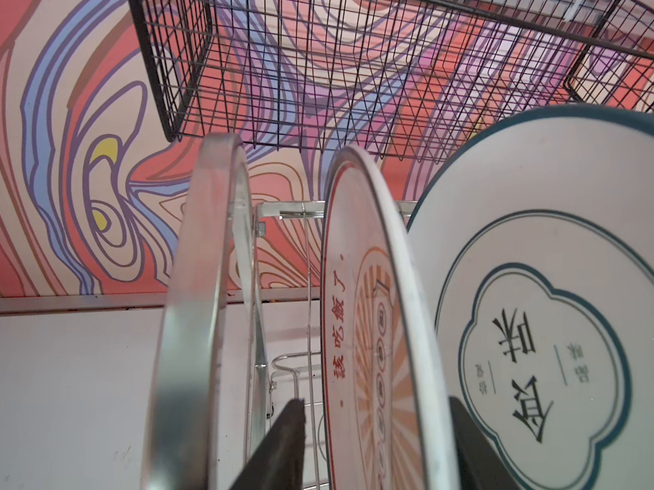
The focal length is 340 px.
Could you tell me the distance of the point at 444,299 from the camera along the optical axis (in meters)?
0.197

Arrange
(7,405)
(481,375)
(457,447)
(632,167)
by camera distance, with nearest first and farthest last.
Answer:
(457,447) < (632,167) < (481,375) < (7,405)

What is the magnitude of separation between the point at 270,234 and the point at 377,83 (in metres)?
0.258

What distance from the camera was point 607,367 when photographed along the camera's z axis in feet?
0.351

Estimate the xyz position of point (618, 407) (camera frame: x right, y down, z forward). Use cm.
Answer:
(9.9, 5.1, 10.3)

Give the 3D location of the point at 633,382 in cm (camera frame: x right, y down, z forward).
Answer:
(10.0, 4.2, 9.8)

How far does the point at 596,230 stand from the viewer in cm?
11.0

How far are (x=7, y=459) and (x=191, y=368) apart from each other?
499 mm

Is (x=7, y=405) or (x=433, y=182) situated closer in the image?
(x=433, y=182)

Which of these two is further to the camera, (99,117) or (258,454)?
(99,117)

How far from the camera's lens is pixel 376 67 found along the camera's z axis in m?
0.356

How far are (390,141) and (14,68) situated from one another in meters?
0.376

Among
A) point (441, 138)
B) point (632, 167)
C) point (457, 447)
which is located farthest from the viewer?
point (441, 138)

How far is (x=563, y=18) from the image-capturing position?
0.282m

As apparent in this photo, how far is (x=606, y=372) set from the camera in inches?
4.22

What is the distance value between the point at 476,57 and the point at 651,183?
12.92 inches

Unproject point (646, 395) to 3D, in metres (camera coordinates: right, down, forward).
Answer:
(0.101, 0.045, 0.095)

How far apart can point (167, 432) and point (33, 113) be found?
1.402ft

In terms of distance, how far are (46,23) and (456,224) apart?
1.251 feet

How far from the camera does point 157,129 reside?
0.395 m

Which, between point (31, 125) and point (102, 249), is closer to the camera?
point (31, 125)

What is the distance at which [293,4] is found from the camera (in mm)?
312

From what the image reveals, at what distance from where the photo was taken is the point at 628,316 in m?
0.101
